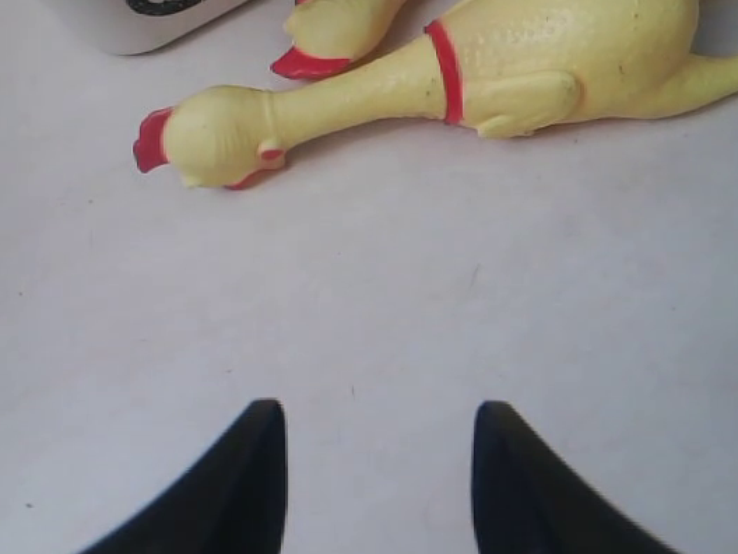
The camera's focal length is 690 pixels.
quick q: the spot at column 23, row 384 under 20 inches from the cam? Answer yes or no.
Yes.
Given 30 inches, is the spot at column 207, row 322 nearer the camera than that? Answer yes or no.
Yes.
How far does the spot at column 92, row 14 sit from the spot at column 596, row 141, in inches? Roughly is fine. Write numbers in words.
Eleven inches.
